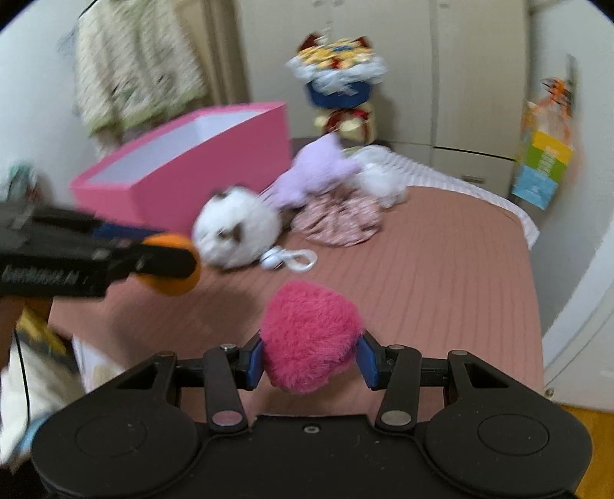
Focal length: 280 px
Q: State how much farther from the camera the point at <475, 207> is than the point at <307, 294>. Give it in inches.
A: 7.9 inches
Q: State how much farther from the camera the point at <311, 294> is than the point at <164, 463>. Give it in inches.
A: 3.8 inches
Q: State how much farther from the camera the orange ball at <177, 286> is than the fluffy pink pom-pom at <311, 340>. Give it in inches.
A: 1.7 inches
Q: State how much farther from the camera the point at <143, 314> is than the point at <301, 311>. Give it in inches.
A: 4.5 inches
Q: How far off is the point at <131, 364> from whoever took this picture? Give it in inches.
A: 7.9 inches
